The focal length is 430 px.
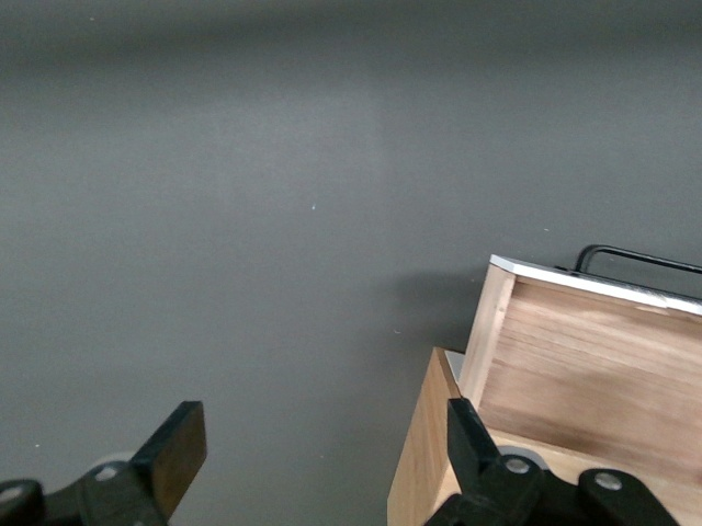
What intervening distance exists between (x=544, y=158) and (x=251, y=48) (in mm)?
396

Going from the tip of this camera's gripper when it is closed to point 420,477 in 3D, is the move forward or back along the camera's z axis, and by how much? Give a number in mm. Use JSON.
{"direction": "forward", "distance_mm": 317}

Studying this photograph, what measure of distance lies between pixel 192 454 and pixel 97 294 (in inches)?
22.27

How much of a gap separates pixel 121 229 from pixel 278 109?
27.6 centimetres

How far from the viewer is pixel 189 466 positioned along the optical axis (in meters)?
0.139

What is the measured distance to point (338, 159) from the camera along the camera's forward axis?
552mm

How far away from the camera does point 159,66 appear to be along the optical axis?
0.546m

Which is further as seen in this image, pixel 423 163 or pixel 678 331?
pixel 423 163

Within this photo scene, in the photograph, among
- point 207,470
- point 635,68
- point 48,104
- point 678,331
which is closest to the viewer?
point 678,331

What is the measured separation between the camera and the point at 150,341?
0.618 meters

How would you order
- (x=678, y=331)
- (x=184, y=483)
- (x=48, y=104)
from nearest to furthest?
(x=184, y=483), (x=678, y=331), (x=48, y=104)

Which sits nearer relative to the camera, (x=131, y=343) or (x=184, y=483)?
(x=184, y=483)

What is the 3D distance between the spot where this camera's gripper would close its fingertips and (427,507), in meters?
0.328

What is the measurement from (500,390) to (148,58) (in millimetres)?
592

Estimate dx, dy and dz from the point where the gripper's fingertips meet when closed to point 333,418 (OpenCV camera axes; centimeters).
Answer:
(-2.0, 15.8, 45.7)

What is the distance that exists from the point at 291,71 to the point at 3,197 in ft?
1.454

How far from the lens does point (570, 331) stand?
0.442 m

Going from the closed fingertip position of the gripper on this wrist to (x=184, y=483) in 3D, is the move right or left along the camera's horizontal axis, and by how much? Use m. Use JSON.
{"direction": "left", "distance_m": 0.044}

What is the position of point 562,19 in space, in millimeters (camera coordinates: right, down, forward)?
(249, -298, 505)

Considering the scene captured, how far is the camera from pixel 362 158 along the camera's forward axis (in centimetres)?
55.0

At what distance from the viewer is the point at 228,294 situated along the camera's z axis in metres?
0.596

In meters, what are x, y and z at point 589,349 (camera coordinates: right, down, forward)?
(0.247, 0.086, 0.444)

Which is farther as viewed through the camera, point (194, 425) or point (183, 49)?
point (183, 49)

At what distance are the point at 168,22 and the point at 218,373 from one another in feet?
1.560

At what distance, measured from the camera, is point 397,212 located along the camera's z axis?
1.837ft

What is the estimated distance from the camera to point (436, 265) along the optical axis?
0.570 metres

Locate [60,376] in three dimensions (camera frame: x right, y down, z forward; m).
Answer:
(-0.445, 0.165, 0.639)
